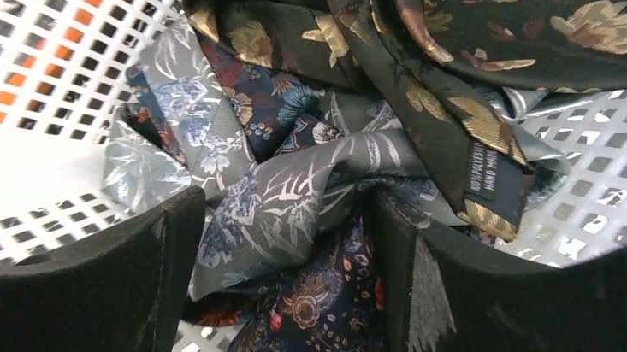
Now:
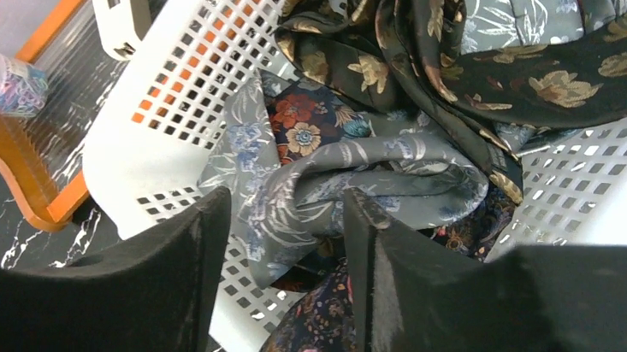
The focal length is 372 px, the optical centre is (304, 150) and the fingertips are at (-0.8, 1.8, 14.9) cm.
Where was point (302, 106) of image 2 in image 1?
[226, 66]
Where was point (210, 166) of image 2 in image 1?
[107, 159]
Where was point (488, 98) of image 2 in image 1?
[497, 54]
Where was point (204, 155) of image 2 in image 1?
[98, 151]
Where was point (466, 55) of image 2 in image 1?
out of view
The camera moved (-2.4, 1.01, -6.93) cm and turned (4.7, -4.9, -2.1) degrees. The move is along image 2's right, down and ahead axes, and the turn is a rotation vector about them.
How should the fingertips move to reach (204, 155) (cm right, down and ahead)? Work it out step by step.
Same point in image 1: (98, 151)
Lens distortion: small
Corrected for the turn = (98, 151) rotated by (-4.7, 4.9, 2.1) degrees = (137, 174)
Shift in x = 137 − 204 = -67 px
Pixels from centre = 137 − 304 = -167 px
Depth = (focal length × move right − pixels from centre × move ahead) ÷ shift = (372 × (-2.4) − (-167) × (-6.93)) ÷ (-67) = (-892.8 − 1157.31) ÷ (-67) = -2050.11 ÷ (-67) = 30.6 cm
Right of the camera = (x − centre x) × depth ÷ focal length = (204 − 304) × 30.6 ÷ 372 = -8.2 cm
Down from the camera = (y − centre y) × depth ÷ focal length = (155 − 150) × 30.6 ÷ 372 = 0.4 cm
Offset = (right, down, depth) − fingertips = (-8.2, 0.4, 30.6) − (-0.8, 1.8, 14.9) = (-7.4, -1.4, 15.7) cm
Between the fingers? no
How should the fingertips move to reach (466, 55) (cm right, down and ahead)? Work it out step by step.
Same point in image 1: out of view, so can't triangulate
Depth by eye ≈ 24.6 cm
Right of the camera = (x − centre x) × depth ÷ focal length = (466 − 304) × 24.6 ÷ 372 = 10.7 cm
Down from the camera = (y − centre y) × depth ÷ focal length = (55 − 150) × 24.6 ÷ 372 = -6.3 cm
Offset = (right, down, depth) − fingertips = (10.7, -6.3, 24.6) − (-0.8, 1.8, 14.9) = (11.5, -8.1, 9.7) cm
Between the fingers? no
